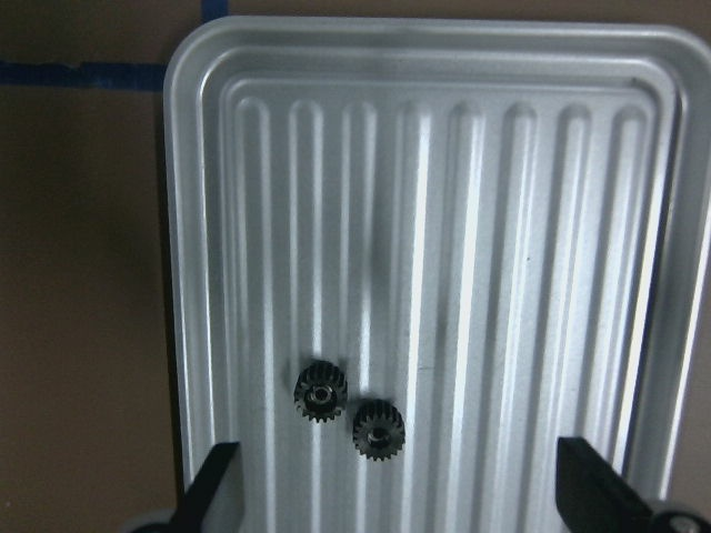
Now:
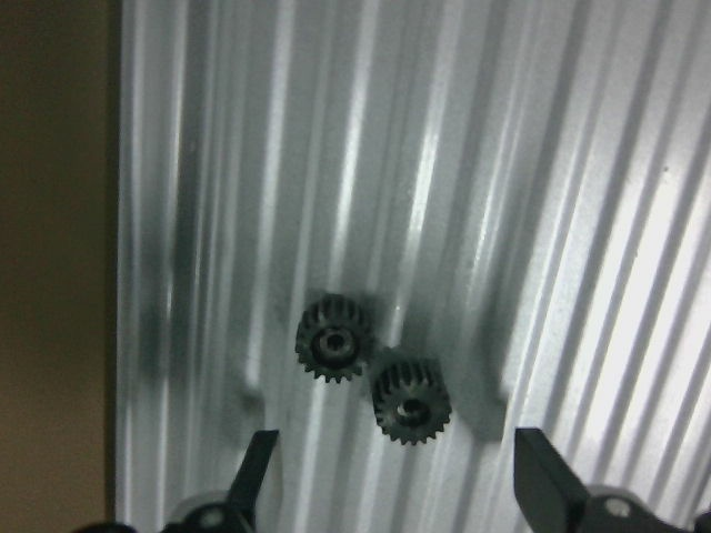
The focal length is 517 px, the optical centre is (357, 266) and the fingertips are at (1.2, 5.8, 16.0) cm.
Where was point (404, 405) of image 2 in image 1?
[373, 432]
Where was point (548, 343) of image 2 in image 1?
[470, 381]
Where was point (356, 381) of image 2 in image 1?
[339, 419]
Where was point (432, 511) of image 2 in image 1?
[409, 508]
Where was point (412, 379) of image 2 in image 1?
[374, 414]
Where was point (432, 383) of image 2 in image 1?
[388, 416]
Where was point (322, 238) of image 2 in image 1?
[306, 325]
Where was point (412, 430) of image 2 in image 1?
[379, 450]
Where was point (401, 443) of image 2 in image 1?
[374, 460]
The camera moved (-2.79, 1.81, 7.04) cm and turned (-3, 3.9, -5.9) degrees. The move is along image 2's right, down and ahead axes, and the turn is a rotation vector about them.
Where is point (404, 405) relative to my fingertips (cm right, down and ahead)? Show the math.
In image 1: (373, 432)
Lens distortion: small
Without the rotation = (373, 432) rotated by (3, -3.9, 5.9) degrees = (322, 402)
Parallax in x = 322 - 404 = -82 px
Pixels from centre = 322 - 357 = -35 px
Depth = (focal length * move right - pixels from centre * move ahead) / parallax = (517 * (-2.79) - (-35) * 7.04) / (-82) = (-1442.43 - (-246.4)) / (-82) = -1196.03 / (-82) = 14.6 cm
Right of the camera = (x - centre x) * depth / focal length = (404 - 357) * 14.6 / 517 = 1.3 cm
Down from the camera = (y - centre y) * depth / focal length = (405 - 266) * 14.6 / 517 = 3.9 cm
From the fingertips = (right, down, depth) - fingertips = (1.3, 3.9, 14.6) - (1.2, 5.8, 16.0) = (0.1, -1.9, -1.4) cm
Between the fingers? no
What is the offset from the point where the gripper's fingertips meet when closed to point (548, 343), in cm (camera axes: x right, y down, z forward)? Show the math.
In image 1: (470, 381)
Lens distortion: small
Without the rotation = (470, 381) rotated by (3, -3.9, 5.9) degrees = (422, 361)
Parallax in x = 422 - 548 = -126 px
Pixels from centre = 422 - 357 = 65 px
Depth = (focal length * move right - pixels from centre * move ahead) / parallax = (517 * (-2.79) - 65 * 7.04) / (-126) = (-1442.43 - 457.6) / (-126) = -1900.03 / (-126) = 15.1 cm
Right of the camera = (x - centre x) * depth / focal length = (548 - 357) * 15.1 / 517 = 5.6 cm
Down from the camera = (y - centre y) * depth / focal length = (343 - 266) * 15.1 / 517 = 2.2 cm
From the fingertips = (right, down, depth) - fingertips = (5.6, 2.2, 15.1) - (1.2, 5.8, 16.0) = (4.4, -3.6, -0.9) cm
Between the fingers? no
